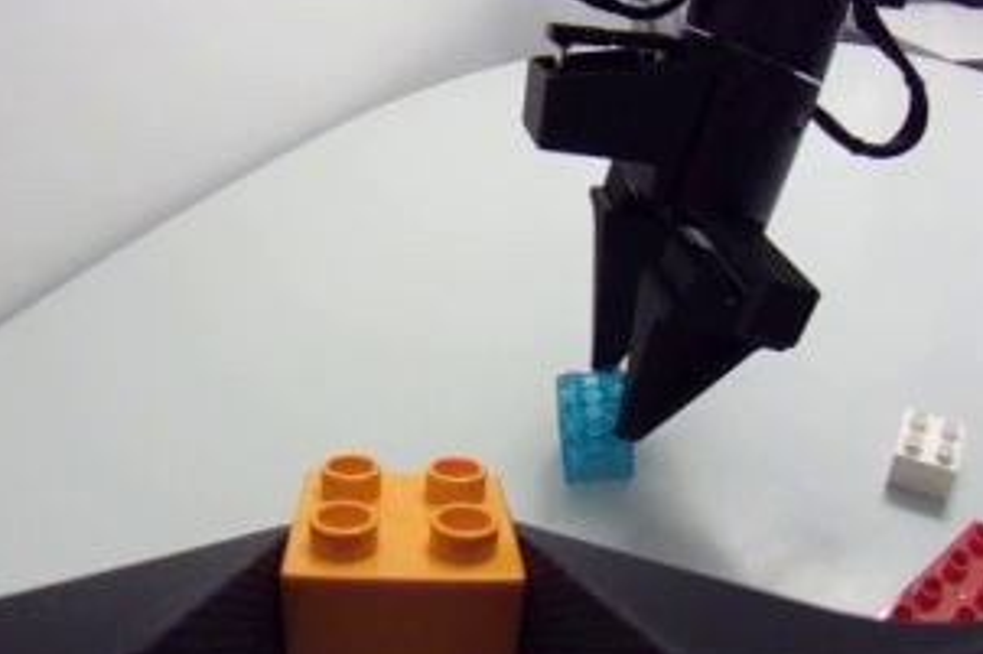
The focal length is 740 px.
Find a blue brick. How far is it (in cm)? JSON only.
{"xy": [597, 424], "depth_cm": 30.3}
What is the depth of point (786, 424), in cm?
31.6
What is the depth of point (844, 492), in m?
0.274
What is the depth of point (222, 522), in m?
0.355
